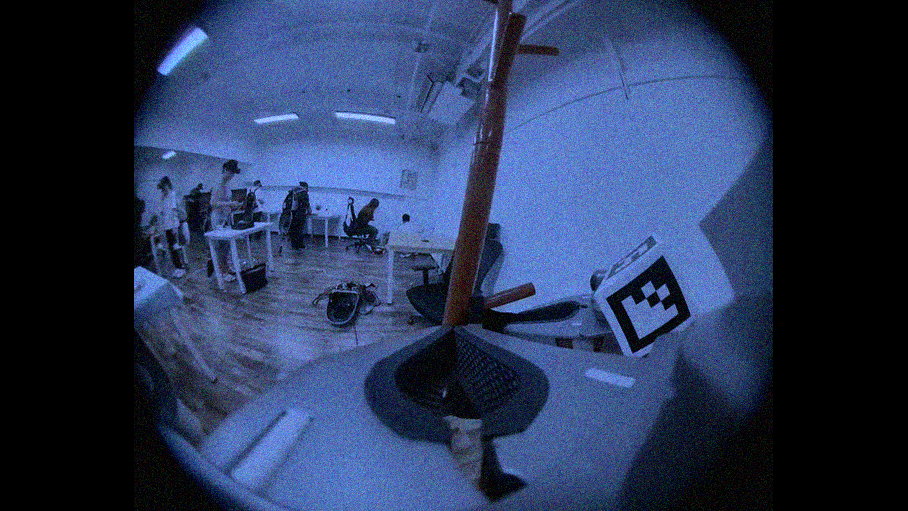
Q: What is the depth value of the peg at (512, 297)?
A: 0.172 m.
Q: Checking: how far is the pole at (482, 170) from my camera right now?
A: 0.142 m.
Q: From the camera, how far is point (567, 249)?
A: 0.809 m.
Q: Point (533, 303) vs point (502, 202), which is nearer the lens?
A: Point (533, 303).
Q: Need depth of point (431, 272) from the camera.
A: 2.932 m.
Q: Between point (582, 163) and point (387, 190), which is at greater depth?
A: Point (387, 190).
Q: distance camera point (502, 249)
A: 1.378 m.
